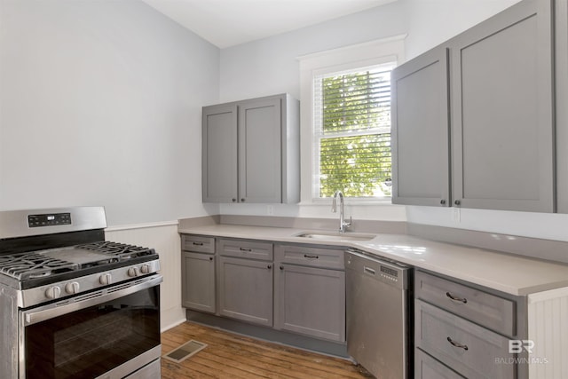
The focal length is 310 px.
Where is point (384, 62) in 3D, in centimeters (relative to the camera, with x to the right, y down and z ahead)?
(96, -122, 297)

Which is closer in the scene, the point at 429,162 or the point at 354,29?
the point at 429,162

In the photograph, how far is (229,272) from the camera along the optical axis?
297cm

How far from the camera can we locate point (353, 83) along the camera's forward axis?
3.15m

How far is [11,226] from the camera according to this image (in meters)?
1.94

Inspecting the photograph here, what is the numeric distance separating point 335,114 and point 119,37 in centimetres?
212

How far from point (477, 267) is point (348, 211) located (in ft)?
5.14

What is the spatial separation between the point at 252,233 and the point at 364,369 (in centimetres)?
144

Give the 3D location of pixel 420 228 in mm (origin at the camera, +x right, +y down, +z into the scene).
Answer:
(1165, 334, 2648)

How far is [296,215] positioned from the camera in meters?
3.38

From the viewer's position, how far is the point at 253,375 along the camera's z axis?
2318 mm

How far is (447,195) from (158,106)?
2681 millimetres

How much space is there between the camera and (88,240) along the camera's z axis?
7.62 feet

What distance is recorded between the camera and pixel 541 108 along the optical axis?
1468 mm

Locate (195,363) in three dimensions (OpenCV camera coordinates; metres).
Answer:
(-0.70, 1.39, 2.47)

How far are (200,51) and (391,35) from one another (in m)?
2.10

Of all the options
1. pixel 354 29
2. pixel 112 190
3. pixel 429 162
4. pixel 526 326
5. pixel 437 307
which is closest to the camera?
pixel 526 326

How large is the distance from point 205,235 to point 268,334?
1.11 metres

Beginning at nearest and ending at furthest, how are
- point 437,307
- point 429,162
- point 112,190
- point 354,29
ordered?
point 437,307 → point 429,162 → point 112,190 → point 354,29

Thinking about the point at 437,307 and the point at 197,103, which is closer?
the point at 437,307

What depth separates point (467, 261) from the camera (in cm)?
173

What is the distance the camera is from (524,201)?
5.14 feet

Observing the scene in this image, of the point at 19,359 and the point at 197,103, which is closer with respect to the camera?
the point at 19,359
